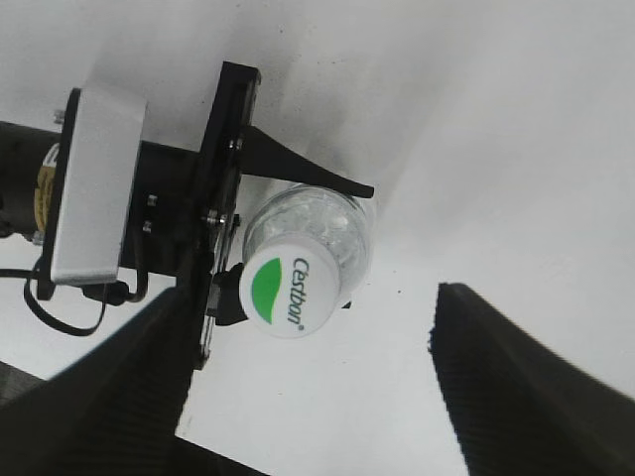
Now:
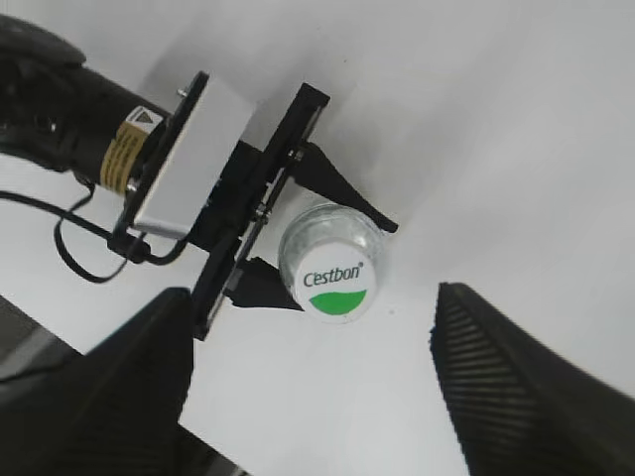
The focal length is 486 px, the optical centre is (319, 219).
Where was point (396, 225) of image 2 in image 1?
[372, 188]
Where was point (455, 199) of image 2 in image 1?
[443, 137]
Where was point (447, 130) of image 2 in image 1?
[413, 62]
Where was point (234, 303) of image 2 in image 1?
[218, 323]
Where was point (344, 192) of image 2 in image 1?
[303, 170]
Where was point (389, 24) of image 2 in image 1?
out of view
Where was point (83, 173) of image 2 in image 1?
[23, 229]
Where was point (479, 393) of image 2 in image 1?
on the gripper
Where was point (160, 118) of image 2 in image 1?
hidden
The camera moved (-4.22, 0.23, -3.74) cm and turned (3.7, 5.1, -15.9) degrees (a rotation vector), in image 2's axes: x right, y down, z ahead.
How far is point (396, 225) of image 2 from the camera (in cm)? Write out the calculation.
Match in image 1: (372, 188)
Lens distortion: small
With the camera's turn undone = (372, 188) rotated by (-3.7, -5.1, 15.9) degrees = (331, 229)
Shift in x = 331 − 396 = -65 px
Pixels from centre = 331 − 319 = 12 px
Depth = (focal length × move right − pixels from centre × move ahead) / shift = (486 × (-4.22) − 12 × (-3.74)) / (-65) = (-2050.92 − (-44.88)) / (-65) = -2006.04 / (-65) = 30.9 cm
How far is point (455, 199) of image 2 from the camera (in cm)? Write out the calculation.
Match in image 1: (443, 137)
Lens distortion: small
With the camera's turn undone = (443, 137) rotated by (-3.7, -5.1, 15.9) degrees = (411, 200)
Shift in x = 411 − 455 = -44 px
Pixels from centre = 411 − 319 = 92 px
Depth = (focal length × move right − pixels from centre × move ahead) / shift = (486 × (-4.22) − 92 × (-3.74)) / (-44) = (-2050.92 − (-344.08)) / (-44) = -1706.84 / (-44) = 38.8 cm
